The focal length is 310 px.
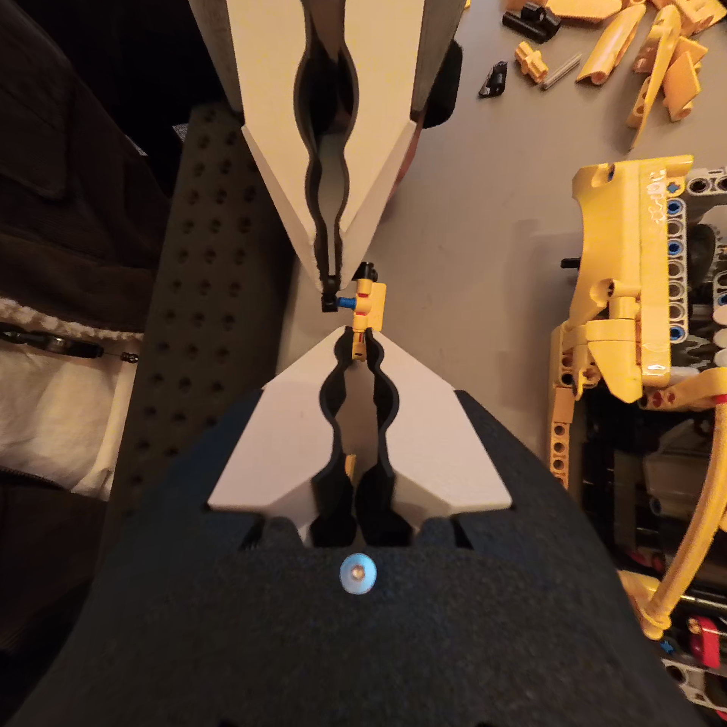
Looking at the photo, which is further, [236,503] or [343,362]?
[343,362]

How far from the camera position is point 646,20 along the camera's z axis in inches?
6.62

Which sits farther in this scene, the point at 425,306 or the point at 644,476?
the point at 425,306

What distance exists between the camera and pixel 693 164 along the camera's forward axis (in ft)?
0.499

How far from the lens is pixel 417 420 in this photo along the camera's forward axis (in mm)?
85

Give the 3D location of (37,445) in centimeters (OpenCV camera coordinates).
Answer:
(-23.6, 5.9, 22.1)

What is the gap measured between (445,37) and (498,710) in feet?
0.517

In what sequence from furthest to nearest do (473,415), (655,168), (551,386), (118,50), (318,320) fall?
(118,50) > (318,320) > (551,386) > (655,168) > (473,415)

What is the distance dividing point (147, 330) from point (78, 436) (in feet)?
0.350

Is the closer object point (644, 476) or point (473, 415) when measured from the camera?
point (473, 415)

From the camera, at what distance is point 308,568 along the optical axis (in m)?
0.050

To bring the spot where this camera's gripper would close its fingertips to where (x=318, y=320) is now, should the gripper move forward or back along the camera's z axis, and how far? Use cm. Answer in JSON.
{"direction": "forward", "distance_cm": 4.4}

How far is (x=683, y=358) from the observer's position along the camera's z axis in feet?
0.396

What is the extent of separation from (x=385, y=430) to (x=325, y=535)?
4.54 inches

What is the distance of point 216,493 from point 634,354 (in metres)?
0.139

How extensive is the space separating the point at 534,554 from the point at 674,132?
0.224 metres

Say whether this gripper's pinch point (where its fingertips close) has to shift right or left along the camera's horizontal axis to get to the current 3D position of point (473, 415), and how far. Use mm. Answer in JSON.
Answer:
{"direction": "right", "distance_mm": 32}

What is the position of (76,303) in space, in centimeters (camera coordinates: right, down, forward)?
(-17.7, -3.7, 18.8)

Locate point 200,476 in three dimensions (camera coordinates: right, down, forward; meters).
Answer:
(-0.037, 0.026, 0.069)

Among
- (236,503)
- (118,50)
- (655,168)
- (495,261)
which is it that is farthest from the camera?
(118,50)

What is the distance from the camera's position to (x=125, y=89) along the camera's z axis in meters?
0.240

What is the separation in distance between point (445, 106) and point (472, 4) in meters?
0.150

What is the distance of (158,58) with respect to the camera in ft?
0.706

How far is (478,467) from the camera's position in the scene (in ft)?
0.235

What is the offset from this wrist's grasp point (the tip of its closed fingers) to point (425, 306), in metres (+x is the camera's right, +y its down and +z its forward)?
(0.037, -0.018, 0.027)

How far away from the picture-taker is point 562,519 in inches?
2.40

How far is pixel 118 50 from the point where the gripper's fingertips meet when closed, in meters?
0.279
